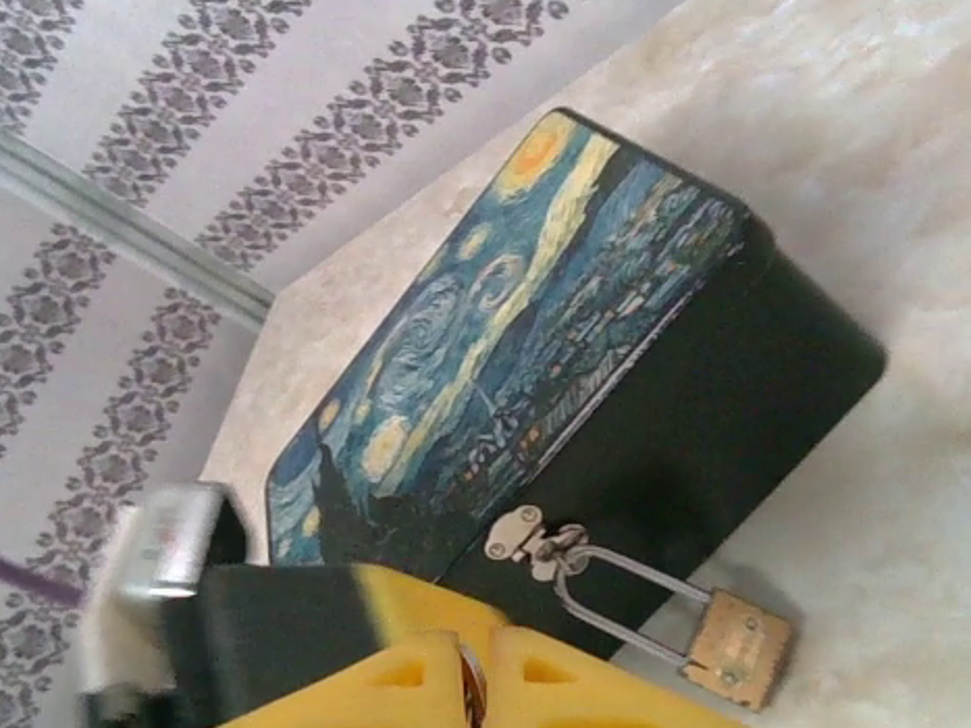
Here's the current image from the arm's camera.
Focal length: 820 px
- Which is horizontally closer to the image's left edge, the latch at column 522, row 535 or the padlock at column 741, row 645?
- the latch
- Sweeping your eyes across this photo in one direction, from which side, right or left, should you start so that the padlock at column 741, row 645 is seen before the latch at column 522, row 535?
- right
